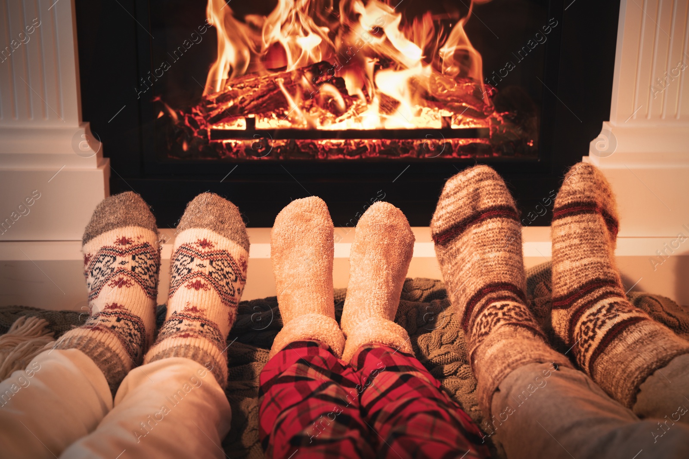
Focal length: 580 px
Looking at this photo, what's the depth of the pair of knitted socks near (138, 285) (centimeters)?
68.6 centimeters
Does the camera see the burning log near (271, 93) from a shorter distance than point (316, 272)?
no
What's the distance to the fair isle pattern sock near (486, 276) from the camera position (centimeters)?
66.1 centimeters
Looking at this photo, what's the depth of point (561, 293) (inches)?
25.8 inches
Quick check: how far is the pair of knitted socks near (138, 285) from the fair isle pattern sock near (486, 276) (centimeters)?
40.8 centimeters
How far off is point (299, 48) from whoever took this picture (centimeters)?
95.3 centimeters
